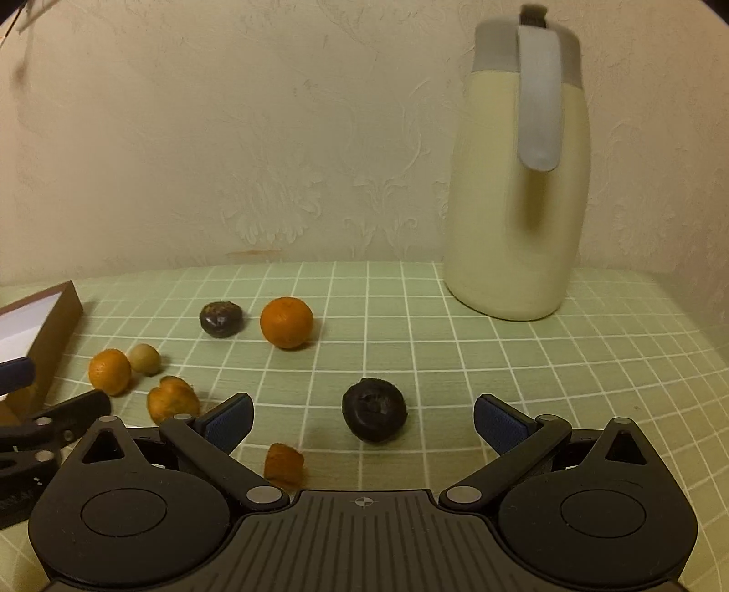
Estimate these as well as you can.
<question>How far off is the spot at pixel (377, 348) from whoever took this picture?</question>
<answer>around 27.7 centimetres</answer>
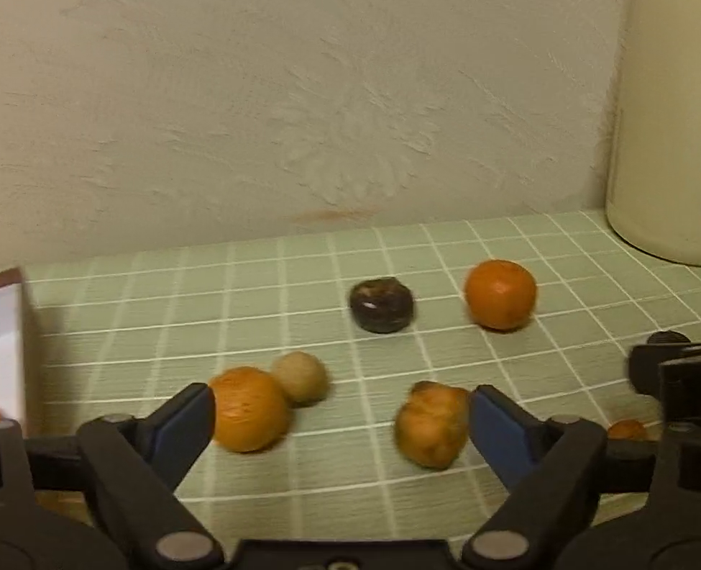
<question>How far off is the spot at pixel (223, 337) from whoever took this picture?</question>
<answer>around 31.5 centimetres</answer>
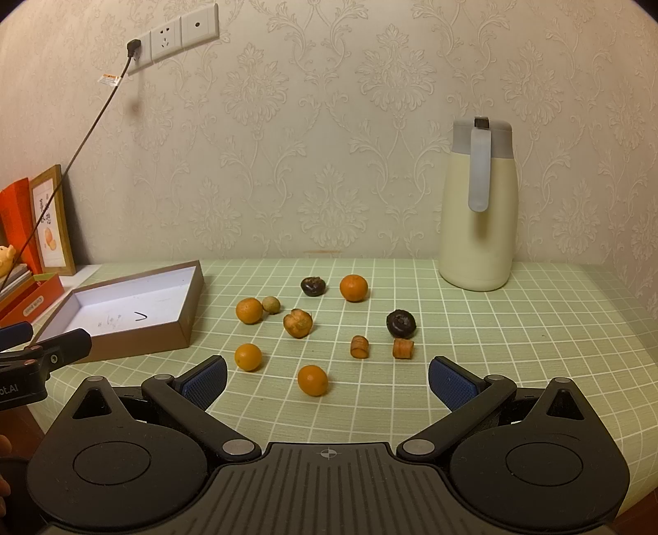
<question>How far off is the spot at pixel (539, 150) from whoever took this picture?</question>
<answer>around 44.7 centimetres</answer>
